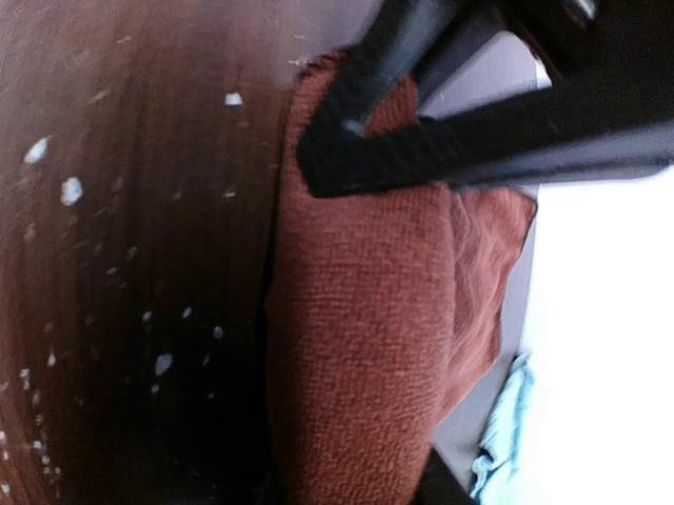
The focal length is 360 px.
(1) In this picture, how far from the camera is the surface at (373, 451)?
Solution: 6.0 cm
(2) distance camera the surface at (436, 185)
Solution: 7.2 cm
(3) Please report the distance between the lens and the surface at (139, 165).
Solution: 6.0 cm
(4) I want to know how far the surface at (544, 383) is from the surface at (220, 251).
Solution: 54.3 cm
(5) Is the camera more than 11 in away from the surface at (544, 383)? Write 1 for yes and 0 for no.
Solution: 1
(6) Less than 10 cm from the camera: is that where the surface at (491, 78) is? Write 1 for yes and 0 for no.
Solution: 0
